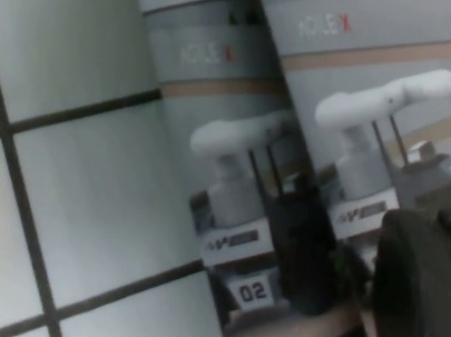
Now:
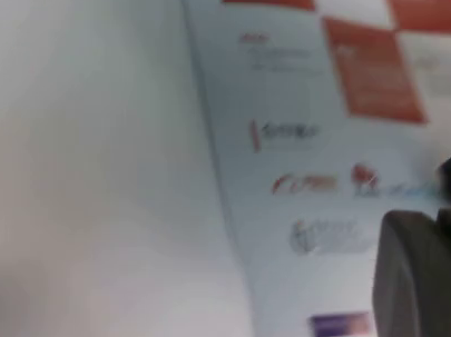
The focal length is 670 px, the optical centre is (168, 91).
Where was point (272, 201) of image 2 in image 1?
hidden
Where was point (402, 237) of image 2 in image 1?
on the gripper
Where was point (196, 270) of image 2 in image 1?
out of view
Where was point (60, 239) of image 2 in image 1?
out of view
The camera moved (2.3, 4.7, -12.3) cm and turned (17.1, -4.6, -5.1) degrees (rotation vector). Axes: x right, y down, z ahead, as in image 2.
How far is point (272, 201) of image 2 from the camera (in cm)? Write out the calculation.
Same point in image 1: hidden, so can't triangulate
Estimated depth ~ 26.6 cm
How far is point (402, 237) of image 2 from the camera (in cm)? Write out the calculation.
Same point in image 1: it moves with the camera, so can't triangulate
Estimated depth ~ 10.0 cm
